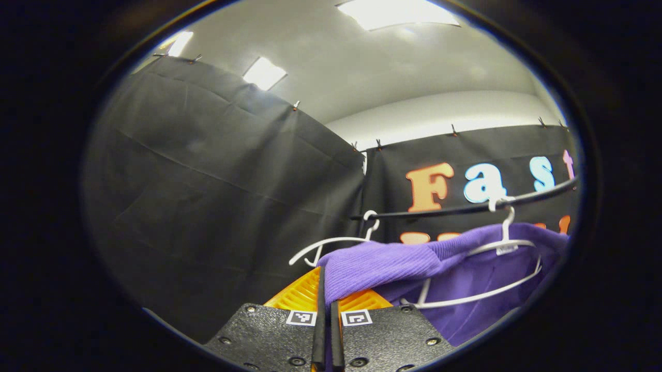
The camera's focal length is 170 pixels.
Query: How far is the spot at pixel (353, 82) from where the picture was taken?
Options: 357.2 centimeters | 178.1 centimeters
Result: 178.1 centimeters
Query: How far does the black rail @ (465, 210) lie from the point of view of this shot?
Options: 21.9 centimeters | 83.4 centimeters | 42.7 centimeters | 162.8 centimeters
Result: 21.9 centimeters
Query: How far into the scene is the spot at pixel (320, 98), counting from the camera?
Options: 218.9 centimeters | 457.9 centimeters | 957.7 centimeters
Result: 218.9 centimeters
